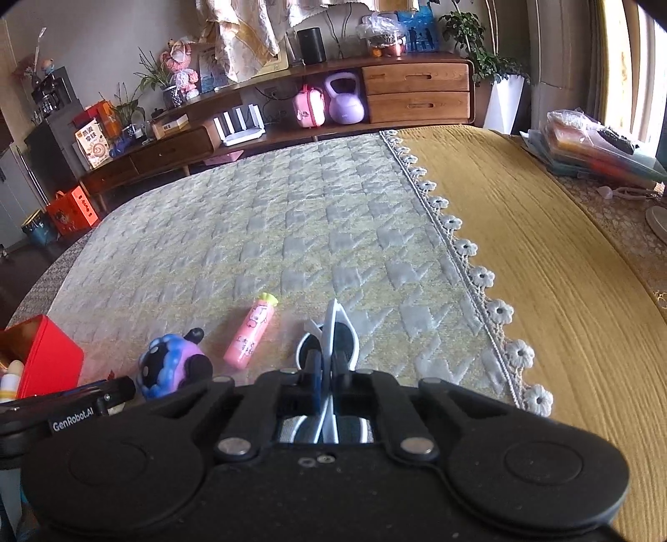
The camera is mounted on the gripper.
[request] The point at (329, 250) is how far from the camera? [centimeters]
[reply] ~27.3 cm
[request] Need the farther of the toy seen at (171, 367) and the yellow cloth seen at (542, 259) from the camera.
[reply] the yellow cloth
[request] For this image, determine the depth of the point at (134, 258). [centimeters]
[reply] ~33.9 cm
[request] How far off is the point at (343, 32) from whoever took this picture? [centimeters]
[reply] ~127.5 cm
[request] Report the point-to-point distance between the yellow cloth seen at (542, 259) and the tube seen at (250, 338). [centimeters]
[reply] ~24.3 cm
